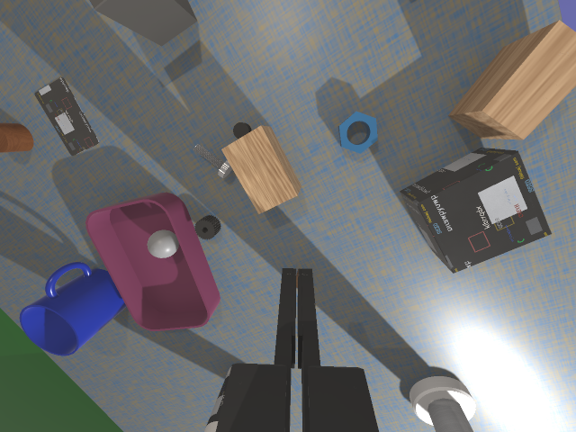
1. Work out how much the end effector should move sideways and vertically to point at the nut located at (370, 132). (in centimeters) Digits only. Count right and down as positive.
7.8, -4.0
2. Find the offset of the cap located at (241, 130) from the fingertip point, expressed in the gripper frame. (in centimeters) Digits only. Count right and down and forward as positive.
-6.7, -4.0, 21.4
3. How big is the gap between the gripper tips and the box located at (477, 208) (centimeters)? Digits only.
22.5
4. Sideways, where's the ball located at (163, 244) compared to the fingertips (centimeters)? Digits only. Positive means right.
-17.9
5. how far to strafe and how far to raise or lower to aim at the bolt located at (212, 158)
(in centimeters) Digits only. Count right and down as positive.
-10.5, -0.6
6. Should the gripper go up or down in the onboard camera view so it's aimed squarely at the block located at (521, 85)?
up
